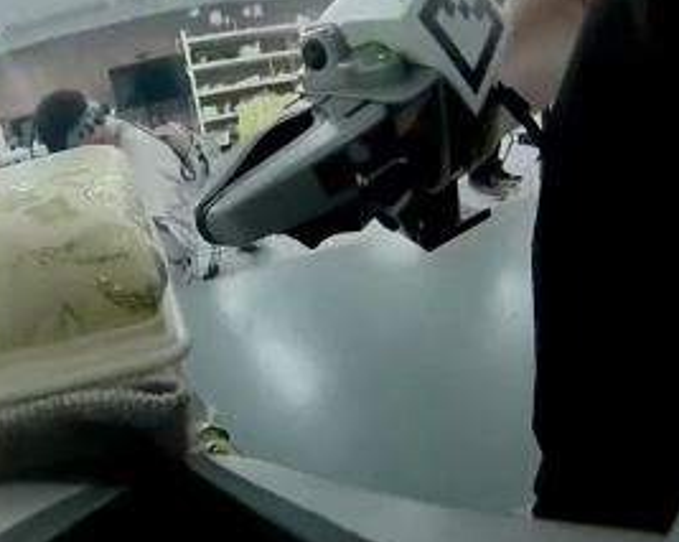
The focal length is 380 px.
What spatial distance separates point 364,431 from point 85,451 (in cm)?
50.9

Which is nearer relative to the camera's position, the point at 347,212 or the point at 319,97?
the point at 319,97

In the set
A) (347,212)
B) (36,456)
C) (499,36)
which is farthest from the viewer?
(347,212)

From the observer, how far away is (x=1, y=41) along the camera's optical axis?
321.6 cm

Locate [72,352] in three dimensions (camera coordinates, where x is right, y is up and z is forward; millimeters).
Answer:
(-70, -24, 85)

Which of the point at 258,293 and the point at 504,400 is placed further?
the point at 258,293

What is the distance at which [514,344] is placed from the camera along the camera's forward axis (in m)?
0.699

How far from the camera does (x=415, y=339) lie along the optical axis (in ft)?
2.388

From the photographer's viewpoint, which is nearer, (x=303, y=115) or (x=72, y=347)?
(x=72, y=347)

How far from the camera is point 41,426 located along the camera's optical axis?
0.234 feet

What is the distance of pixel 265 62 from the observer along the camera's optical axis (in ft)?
16.615

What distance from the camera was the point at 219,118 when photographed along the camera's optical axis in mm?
4975

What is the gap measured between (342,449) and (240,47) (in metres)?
5.740

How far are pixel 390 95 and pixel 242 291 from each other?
799 millimetres

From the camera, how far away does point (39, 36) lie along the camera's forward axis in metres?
3.510

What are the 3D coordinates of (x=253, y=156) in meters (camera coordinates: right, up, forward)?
(-0.043, 0.062, 0.200)

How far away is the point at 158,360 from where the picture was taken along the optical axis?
9.6 centimetres

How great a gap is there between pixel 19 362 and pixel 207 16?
6.127 meters

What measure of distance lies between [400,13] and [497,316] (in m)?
0.708

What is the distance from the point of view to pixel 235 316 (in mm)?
818

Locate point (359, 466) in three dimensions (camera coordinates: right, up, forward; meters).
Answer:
(0.039, -0.249, 0.490)

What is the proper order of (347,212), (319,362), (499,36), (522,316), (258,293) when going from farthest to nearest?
1. (258,293)
2. (522,316)
3. (319,362)
4. (347,212)
5. (499,36)

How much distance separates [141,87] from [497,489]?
18.162 feet
